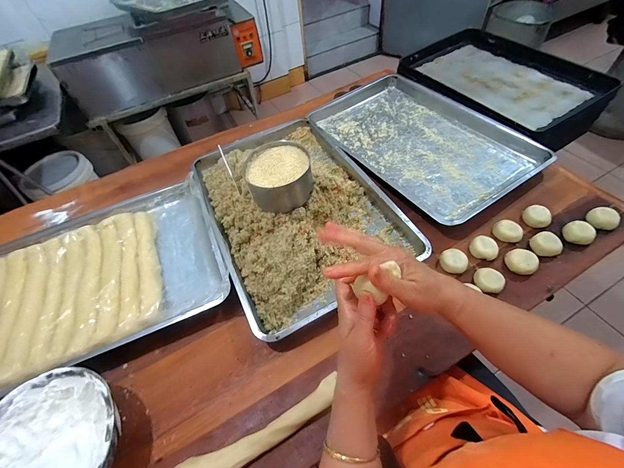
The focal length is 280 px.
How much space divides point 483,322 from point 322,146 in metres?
0.662

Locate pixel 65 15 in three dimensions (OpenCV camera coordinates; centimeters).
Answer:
(-130.2, -115.3, 150.2)

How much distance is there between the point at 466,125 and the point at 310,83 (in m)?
1.984

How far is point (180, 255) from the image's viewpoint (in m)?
0.667

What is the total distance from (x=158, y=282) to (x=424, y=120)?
891mm

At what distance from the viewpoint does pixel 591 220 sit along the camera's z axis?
0.613 meters

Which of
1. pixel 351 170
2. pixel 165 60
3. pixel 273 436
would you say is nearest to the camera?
pixel 273 436

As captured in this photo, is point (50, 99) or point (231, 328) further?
point (50, 99)

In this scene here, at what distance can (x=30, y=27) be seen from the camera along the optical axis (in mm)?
1465

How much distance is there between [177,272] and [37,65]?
1.458 metres

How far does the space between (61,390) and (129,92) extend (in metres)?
1.527

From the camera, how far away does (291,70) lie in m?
2.381

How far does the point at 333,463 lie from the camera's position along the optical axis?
1.056ft

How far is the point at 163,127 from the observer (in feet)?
5.830

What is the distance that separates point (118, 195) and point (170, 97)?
3.246 ft

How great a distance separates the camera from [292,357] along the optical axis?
53.2 cm

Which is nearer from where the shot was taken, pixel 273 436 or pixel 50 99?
pixel 273 436

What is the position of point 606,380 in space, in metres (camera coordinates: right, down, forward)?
(0.299, 0.149, 0.288)

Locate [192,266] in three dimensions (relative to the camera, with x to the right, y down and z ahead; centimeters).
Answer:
(-27.1, 7.3, 64.2)

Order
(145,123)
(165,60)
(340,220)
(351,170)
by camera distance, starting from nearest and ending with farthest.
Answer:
(340,220) < (351,170) < (165,60) < (145,123)

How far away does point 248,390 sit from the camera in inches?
19.76

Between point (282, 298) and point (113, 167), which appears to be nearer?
point (282, 298)

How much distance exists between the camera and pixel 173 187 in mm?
761
